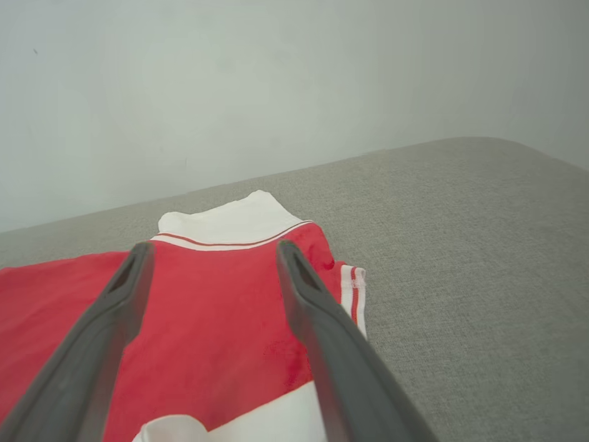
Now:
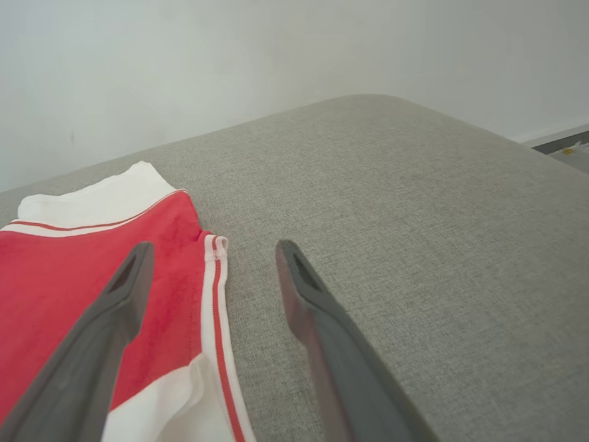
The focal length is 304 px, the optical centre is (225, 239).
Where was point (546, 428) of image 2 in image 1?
out of view
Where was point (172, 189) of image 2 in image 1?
[297, 219]
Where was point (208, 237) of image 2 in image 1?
[345, 267]
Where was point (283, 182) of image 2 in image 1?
[405, 222]
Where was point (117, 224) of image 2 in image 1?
[250, 245]
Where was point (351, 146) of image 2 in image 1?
[472, 192]
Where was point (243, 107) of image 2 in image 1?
[344, 142]
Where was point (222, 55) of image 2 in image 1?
[330, 94]
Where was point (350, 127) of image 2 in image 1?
[468, 172]
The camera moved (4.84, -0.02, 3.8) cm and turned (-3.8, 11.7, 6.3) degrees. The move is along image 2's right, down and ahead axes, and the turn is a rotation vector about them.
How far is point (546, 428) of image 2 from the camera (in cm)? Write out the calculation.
In image 1: out of view, so can't triangulate
Depth: about 9.9 cm
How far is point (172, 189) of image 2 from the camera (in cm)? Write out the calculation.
In image 1: (297, 219)
Lens distortion: small
With the camera's turn undone = (297, 219) rotated by (3.8, -11.7, -6.3) degrees = (230, 195)
Shift in x = 230 - 172 = 58 px
Pixels from centre = 230 - 225 = 5 px
Depth = (focal length * move right - pixels from centre * move ahead) / shift = (304 * 4.84 - 5 * 3.8) / 58 = (1471.36 - 19) / 58 = 1452.36 / 58 = 25.0 cm
